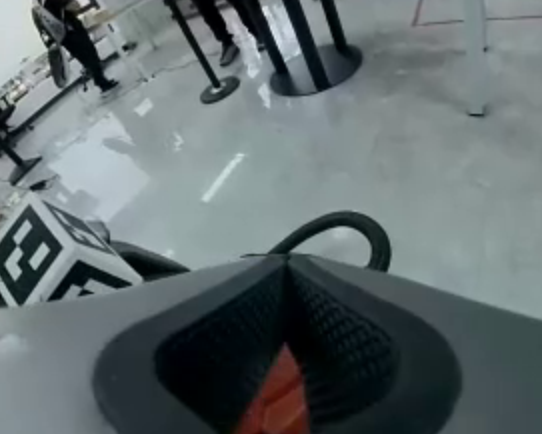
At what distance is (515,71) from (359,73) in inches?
26.69

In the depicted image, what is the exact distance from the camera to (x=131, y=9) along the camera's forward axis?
226.9 cm

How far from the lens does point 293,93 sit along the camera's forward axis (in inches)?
52.57

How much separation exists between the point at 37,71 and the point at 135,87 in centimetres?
260.8

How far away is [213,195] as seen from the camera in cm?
115.8

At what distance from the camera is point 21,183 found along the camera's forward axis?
224.5 centimetres

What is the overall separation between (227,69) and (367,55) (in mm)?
1029

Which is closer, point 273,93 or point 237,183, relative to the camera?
point 237,183

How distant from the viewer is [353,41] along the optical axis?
1451 mm

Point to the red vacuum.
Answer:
[267, 409]

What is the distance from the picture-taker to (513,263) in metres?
0.590

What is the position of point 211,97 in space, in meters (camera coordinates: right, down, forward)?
(-0.366, -0.690, 1.670)

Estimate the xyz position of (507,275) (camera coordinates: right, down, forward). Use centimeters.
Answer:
(51.3, 16.1, 58.6)

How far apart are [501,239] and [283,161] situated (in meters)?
0.746

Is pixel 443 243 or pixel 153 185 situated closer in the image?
pixel 443 243

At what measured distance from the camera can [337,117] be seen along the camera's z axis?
112.7 cm

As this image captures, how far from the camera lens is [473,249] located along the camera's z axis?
2.136 feet

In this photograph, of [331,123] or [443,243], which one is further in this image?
[331,123]
